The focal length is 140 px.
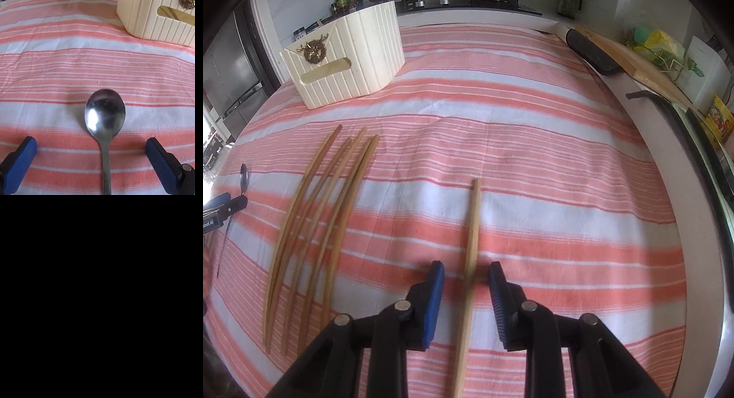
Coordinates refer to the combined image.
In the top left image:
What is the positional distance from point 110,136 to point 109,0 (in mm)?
343

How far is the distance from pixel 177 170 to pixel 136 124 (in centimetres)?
6.3

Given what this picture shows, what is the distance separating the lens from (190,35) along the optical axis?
18.8 cm

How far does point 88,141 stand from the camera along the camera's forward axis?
0.363ft

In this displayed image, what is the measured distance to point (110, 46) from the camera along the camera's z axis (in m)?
0.179

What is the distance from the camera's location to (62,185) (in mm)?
89

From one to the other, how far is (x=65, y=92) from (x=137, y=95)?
0.244 feet

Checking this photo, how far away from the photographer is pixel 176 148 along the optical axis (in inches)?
4.32

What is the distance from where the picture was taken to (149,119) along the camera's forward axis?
0.125 metres

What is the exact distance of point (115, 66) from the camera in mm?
160

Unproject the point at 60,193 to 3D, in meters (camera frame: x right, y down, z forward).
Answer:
(-0.028, 0.076, 0.085)

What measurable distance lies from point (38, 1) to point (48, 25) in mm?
190

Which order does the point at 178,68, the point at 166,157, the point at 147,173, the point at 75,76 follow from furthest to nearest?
the point at 178,68 → the point at 75,76 → the point at 147,173 → the point at 166,157

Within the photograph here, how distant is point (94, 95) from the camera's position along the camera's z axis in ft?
0.388

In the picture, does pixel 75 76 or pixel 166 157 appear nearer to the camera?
pixel 166 157

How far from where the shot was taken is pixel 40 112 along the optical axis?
4.77 inches

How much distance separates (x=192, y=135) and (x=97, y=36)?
18.3 cm

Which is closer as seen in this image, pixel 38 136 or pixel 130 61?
pixel 38 136

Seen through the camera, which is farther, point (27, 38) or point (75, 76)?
point (27, 38)

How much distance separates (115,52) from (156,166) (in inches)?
5.64

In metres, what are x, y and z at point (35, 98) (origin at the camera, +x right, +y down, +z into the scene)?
(-0.064, 0.000, 0.129)

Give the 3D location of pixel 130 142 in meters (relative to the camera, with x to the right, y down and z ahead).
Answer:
(0.029, 0.040, 0.113)

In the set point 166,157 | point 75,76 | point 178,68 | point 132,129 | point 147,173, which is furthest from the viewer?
point 178,68
